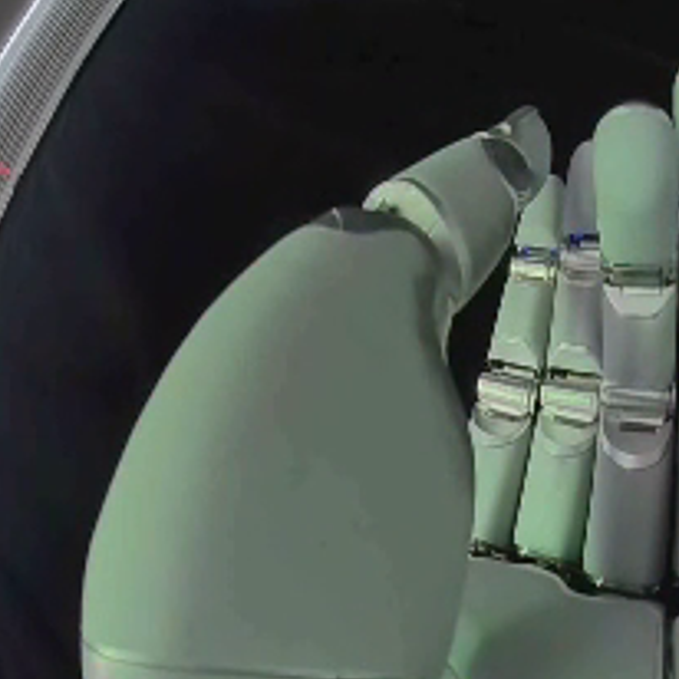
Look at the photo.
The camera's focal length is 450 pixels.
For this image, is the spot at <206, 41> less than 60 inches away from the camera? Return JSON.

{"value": true}

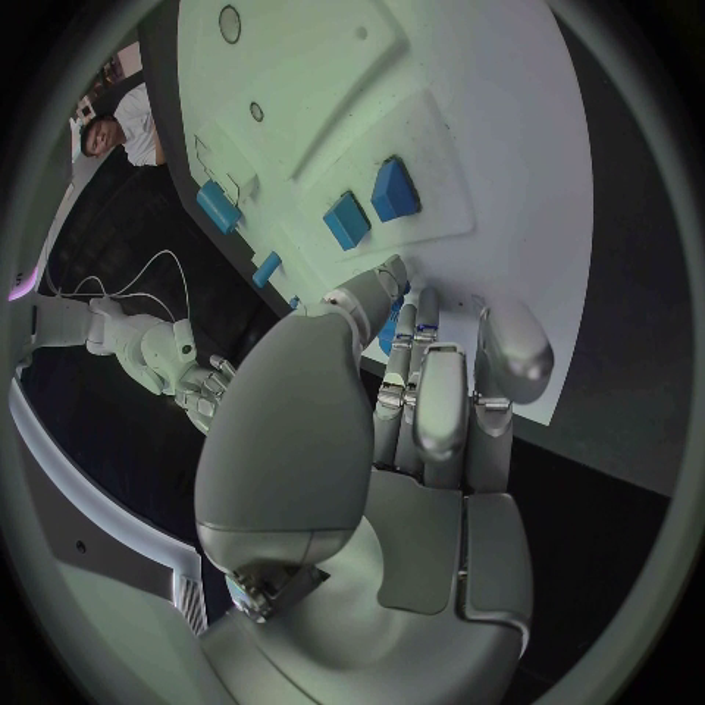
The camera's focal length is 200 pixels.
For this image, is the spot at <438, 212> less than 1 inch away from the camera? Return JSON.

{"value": false}

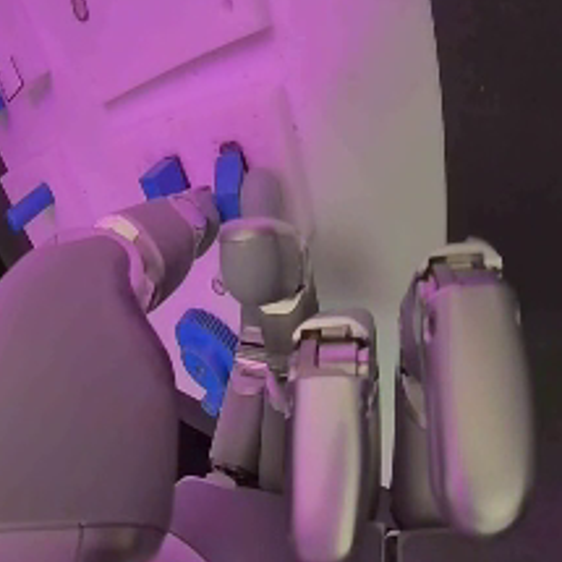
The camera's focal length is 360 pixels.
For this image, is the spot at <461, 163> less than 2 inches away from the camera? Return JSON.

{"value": false}

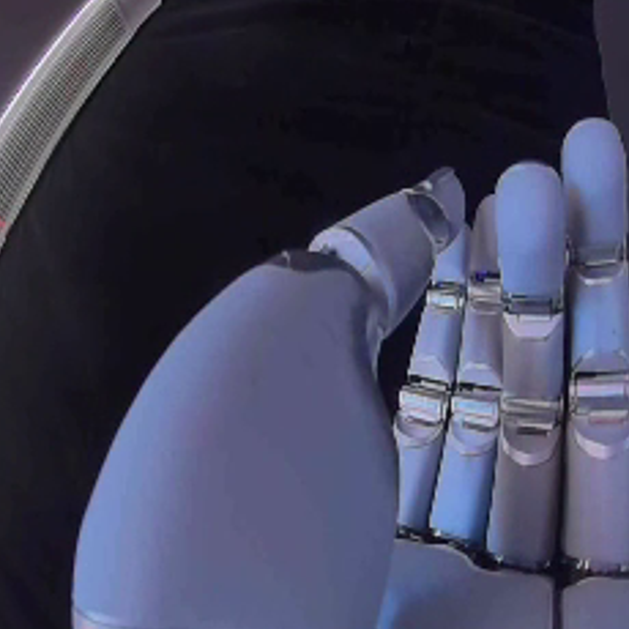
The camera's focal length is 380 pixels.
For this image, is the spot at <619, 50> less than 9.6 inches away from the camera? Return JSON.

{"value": false}

